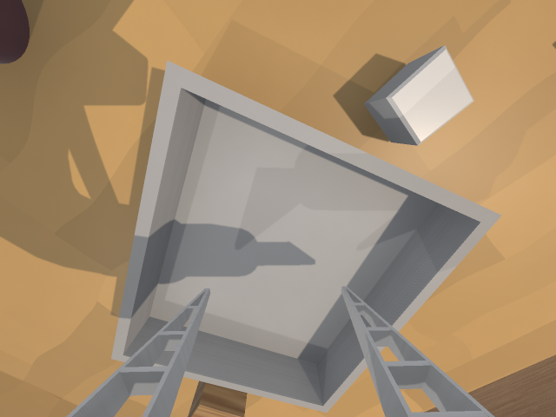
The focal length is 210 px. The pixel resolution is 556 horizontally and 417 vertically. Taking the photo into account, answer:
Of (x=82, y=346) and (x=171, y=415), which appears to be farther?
(x=171, y=415)

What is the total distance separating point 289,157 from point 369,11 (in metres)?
0.086

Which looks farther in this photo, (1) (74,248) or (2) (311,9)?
(1) (74,248)

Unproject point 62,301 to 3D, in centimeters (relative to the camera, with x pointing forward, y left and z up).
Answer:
(18.3, 19.2, -8.3)

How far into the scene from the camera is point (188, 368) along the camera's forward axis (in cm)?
16.3

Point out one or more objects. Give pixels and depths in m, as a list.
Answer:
- tray [279, 244]: 0.158 m
- block [217, 401]: 0.171 m
- cube [420, 98]: 0.098 m

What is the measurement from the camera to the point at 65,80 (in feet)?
0.398

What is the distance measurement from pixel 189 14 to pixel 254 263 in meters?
0.161

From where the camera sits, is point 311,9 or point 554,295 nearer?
point 311,9

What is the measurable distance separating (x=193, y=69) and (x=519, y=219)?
249 mm

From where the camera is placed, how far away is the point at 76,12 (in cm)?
11.0

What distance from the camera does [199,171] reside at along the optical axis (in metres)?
0.138

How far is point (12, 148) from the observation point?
0.444 ft

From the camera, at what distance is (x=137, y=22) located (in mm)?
111

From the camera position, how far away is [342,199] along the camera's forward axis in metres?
0.145

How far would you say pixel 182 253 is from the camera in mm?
161

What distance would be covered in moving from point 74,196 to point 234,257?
0.400 feet

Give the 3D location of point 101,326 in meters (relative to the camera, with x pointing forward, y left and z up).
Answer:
(0.194, 0.167, -0.111)
